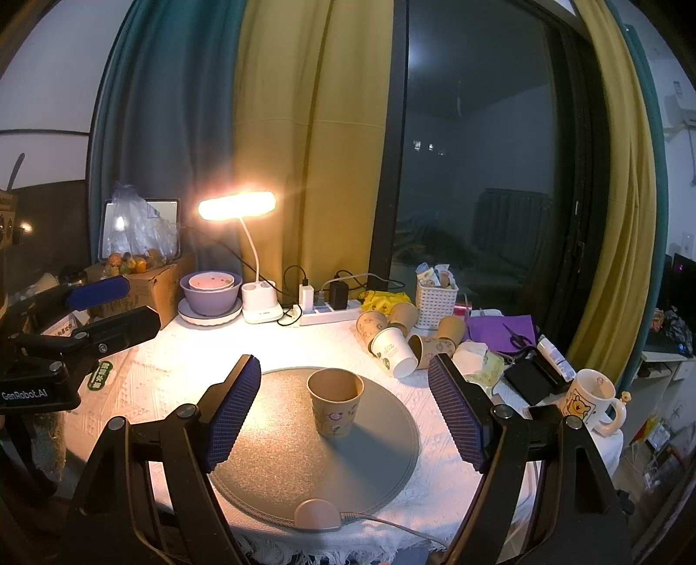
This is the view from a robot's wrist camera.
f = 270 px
- Depth reading at point (298, 478) in centimetres? Format: JSON
- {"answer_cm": 26.3}
- whats closer to the camera point (399, 214) or point (270, 215)
Format: JSON
- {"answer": "point (270, 215)"}
- Let me know the depth of point (513, 288). (Unit: centimetres) Format: JSON
- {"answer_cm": 98.7}
- What is the depth value of point (432, 249) in centimetres? Format: JSON
- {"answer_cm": 81.6}
- From where this photo was taken, how far away is point (527, 298) in centimetres? Format: JSON
- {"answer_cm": 104.7}
- Say the depth of point (221, 256). (Unit: centimetres) Format: JSON
- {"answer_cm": 68.5}
- Measure the straight-line distance from point (298, 478) to point (527, 298). (Unit: centimetres) Format: JSON
- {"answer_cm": 121.8}
